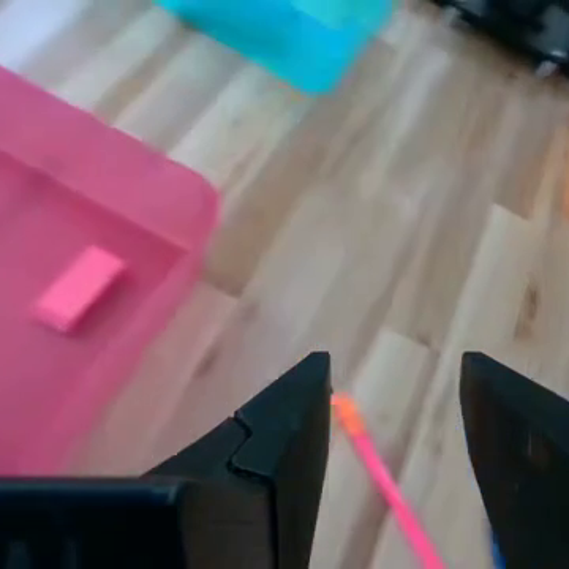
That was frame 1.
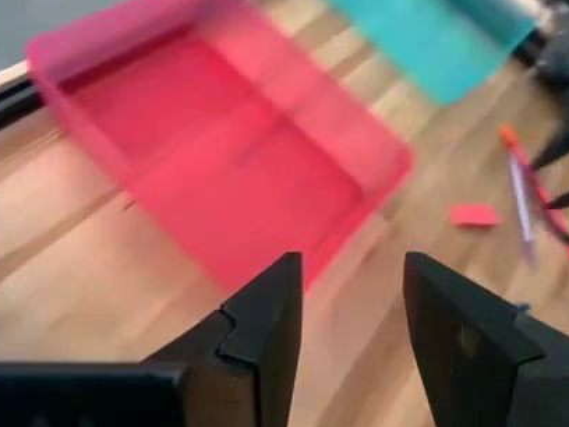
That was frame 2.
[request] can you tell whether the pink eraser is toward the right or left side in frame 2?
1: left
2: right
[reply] 2
